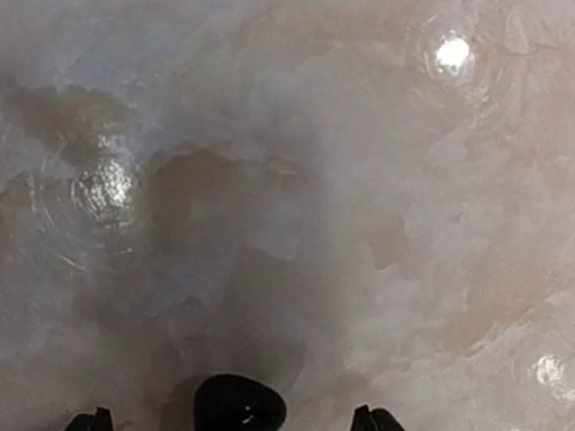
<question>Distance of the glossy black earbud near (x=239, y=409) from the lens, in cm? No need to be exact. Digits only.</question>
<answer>11</answer>
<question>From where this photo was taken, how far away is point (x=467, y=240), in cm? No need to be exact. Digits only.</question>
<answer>13</answer>
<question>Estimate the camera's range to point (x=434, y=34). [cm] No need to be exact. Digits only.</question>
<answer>12</answer>
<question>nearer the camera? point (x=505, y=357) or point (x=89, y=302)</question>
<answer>point (x=89, y=302)</answer>
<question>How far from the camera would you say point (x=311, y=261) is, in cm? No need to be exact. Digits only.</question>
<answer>12</answer>
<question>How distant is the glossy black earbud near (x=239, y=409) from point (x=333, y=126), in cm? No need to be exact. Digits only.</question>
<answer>6</answer>
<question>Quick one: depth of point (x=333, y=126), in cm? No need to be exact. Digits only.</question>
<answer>12</answer>
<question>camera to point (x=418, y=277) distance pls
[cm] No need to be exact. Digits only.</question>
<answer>12</answer>
